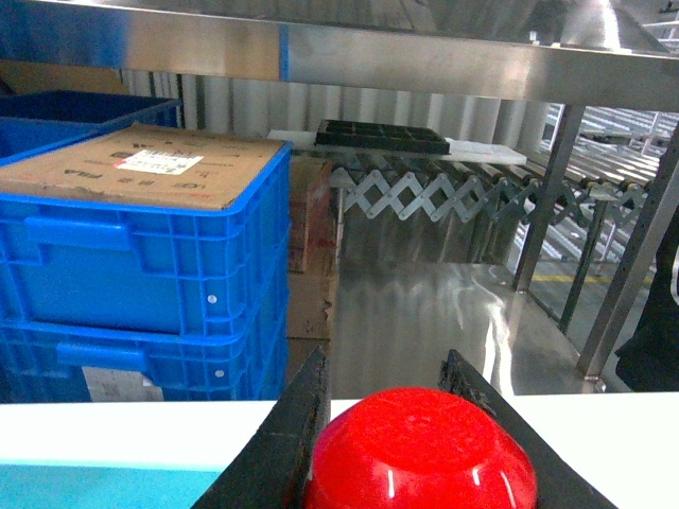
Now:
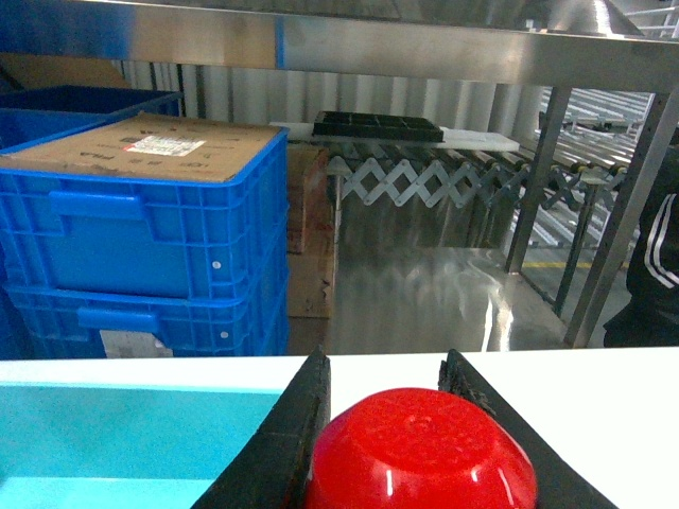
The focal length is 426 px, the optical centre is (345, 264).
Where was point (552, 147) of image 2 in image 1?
[564, 165]
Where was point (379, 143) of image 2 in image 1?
[383, 154]
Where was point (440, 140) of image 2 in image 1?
[446, 152]
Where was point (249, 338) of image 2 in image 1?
[247, 373]
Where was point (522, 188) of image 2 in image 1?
[529, 203]
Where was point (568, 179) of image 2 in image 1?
[576, 195]
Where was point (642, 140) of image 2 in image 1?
[666, 162]
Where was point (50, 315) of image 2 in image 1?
[27, 350]
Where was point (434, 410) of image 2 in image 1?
on the gripper
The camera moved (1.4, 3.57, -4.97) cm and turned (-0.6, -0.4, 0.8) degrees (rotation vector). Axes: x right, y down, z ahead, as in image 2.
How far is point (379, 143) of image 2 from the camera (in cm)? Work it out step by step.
Same point in image 1: (383, 154)
Lens distortion: small
With the camera's turn undone = (383, 154) rotated by (0.6, 0.4, -0.8) degrees = (385, 149)
Disparity in x = 385 - 379 = 6 px, too small to triangulate
Estimated depth ≈ 149.2 cm
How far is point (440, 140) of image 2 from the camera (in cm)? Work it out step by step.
Same point in image 1: (446, 152)
Lens distortion: small
With the camera's turn undone = (446, 152) rotated by (0.6, 0.4, -0.8) degrees = (448, 146)
Disparity in x = 448 - 440 = 8 px, too small to triangulate
Estimated depth ≈ 149.8 cm
